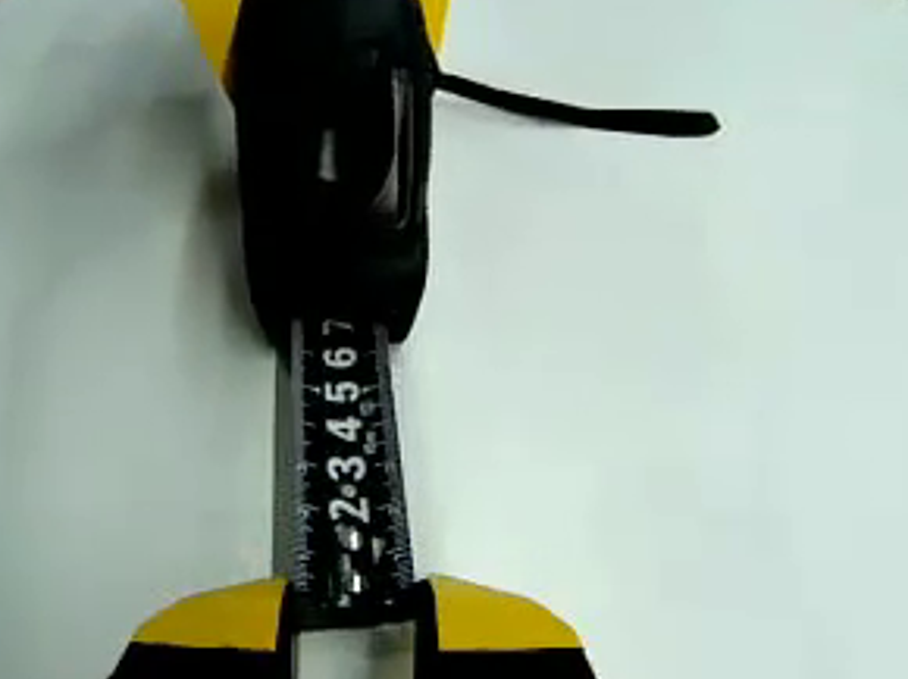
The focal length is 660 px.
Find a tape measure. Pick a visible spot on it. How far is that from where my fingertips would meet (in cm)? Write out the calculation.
Where the fingertips would meet: pixel (380, 556), depth ≈ 12.5 cm
Tape measure: pixel (345, 489), depth ≈ 13.1 cm
Forward = object depth − fingertip depth = 13.1 − 12.5 = 0.6 cm
Right of the fingertips ≈ -0.7 cm
Down from the fingertips ≈ -1.3 cm
Total distance = √(forward² + right² + down²) = √(0.6² + (-0.7)² + (-1.3)²) = 1.6 cm
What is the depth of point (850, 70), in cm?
34.2
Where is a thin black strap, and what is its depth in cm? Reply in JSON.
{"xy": [646, 123], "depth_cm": 26.1}
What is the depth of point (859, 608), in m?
0.120
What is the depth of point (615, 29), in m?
0.340
